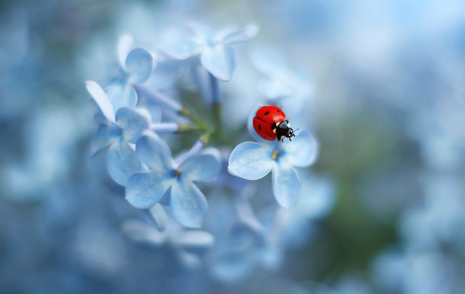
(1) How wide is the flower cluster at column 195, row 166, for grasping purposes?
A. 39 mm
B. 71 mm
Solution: A
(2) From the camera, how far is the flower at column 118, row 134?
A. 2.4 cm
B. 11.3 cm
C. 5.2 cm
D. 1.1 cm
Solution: B
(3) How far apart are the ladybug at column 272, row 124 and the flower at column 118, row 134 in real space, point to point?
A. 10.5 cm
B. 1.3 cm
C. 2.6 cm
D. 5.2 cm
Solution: C
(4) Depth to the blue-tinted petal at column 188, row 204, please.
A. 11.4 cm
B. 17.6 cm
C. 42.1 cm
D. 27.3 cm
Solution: A
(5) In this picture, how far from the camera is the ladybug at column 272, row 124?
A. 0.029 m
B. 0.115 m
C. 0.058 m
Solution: B
